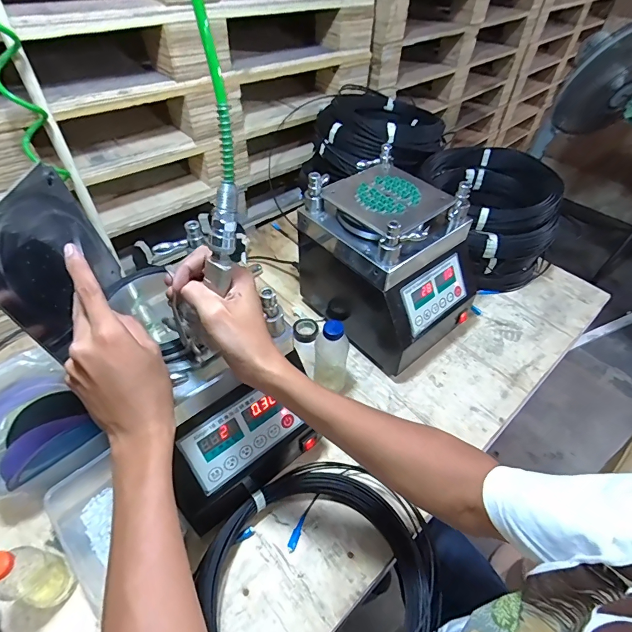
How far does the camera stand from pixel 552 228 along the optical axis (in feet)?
2.679

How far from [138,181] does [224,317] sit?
75.9 cm

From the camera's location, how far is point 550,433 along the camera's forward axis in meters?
1.477

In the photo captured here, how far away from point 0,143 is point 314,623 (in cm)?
88.9

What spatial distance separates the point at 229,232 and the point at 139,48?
783mm

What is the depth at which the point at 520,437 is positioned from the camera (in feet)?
4.776

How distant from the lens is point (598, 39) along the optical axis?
115.1 centimetres

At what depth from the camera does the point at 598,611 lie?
0.220 metres

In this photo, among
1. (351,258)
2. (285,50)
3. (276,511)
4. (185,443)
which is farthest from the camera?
(285,50)

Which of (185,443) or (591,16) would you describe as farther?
(591,16)

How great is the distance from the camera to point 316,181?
0.627m

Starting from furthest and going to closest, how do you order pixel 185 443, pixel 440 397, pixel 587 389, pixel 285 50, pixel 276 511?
1. pixel 587 389
2. pixel 285 50
3. pixel 440 397
4. pixel 276 511
5. pixel 185 443

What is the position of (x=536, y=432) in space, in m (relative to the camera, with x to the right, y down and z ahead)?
(0.877, 0.461, 1.475)

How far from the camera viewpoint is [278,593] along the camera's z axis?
0.498 m

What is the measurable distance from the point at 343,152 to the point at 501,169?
408mm

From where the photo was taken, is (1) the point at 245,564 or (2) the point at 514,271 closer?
(1) the point at 245,564

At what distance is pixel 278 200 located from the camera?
122.6cm

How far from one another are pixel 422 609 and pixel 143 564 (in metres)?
0.352

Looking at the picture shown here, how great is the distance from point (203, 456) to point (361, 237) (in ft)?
1.293

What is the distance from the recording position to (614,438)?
1.487 m

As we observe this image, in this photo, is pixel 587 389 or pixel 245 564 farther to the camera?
pixel 587 389

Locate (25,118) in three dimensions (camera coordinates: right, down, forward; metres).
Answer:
(-0.496, -0.338, 0.677)

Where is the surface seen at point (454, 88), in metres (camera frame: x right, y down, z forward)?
(0.529, -0.866, 1.444)
